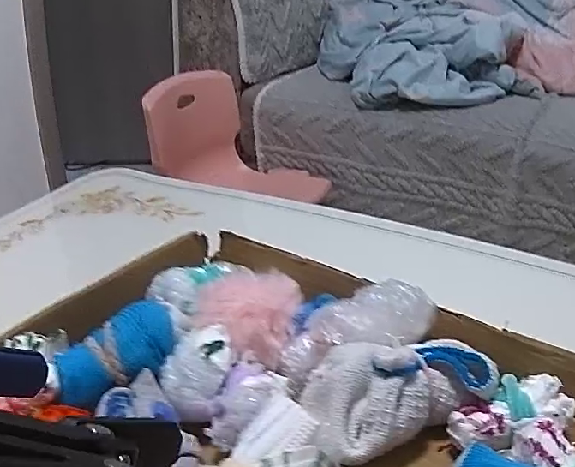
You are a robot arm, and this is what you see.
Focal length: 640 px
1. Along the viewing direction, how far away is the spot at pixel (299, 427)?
about 0.244 meters
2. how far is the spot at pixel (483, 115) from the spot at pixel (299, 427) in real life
about 1.027 meters
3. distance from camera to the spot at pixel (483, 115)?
about 1.158 meters
